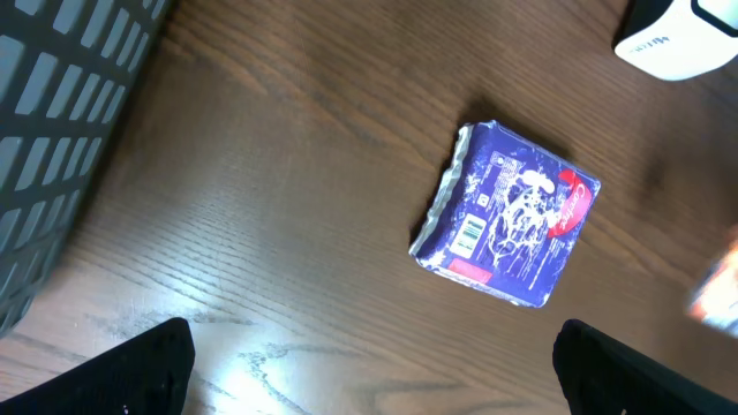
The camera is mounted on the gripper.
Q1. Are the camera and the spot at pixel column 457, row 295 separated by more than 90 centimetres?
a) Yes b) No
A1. b

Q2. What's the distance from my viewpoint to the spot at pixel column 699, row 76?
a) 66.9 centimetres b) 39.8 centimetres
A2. b

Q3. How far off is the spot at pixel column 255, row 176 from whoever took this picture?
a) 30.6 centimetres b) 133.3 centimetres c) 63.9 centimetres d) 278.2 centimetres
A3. a

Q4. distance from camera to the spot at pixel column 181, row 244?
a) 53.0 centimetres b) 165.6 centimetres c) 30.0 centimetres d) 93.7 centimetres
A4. c

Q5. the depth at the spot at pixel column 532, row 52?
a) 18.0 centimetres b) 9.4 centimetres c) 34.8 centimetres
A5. c

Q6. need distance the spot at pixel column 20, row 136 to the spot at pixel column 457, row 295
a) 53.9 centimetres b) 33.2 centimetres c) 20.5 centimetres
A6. b

